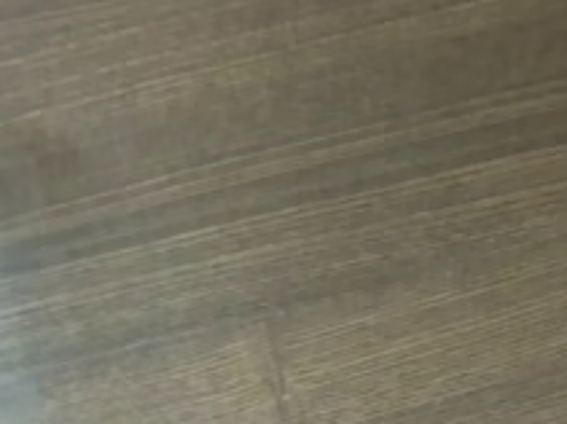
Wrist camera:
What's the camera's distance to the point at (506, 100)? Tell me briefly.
The z-distance from the camera to the point at (506, 100) is 36.6 cm.
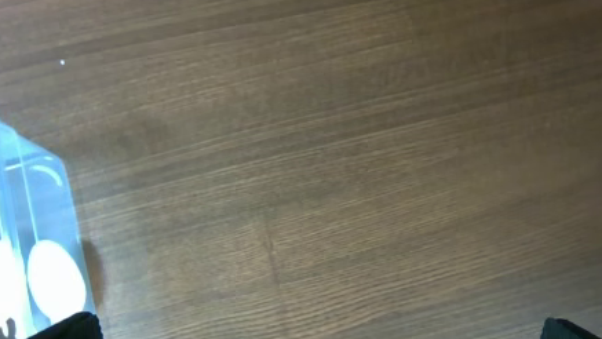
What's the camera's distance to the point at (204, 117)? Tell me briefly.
The z-distance from the camera to the point at (204, 117) is 37.4 cm.
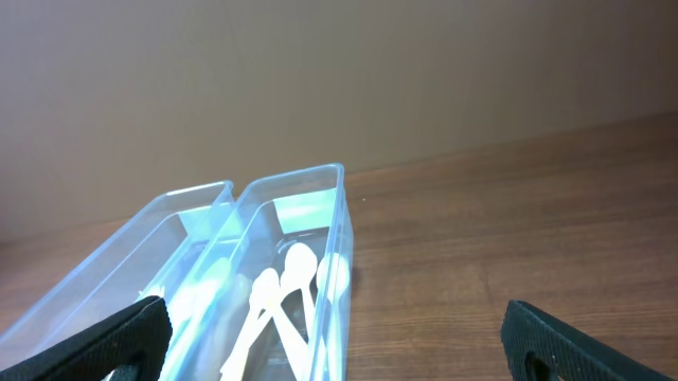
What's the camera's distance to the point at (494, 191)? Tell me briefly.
The z-distance from the camera to the point at (494, 191) is 47.1 cm.
